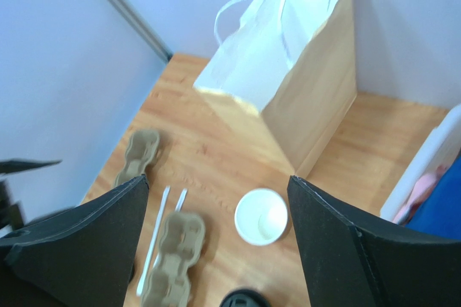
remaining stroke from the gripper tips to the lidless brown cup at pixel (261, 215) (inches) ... 4.9
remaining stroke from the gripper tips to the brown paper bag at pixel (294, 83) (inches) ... 7.4
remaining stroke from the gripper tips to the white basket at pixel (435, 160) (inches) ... 5.6
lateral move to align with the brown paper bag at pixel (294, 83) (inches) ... right 3.6
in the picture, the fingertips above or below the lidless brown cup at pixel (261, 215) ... above
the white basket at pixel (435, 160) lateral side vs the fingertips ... right
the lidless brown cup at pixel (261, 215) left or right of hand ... right
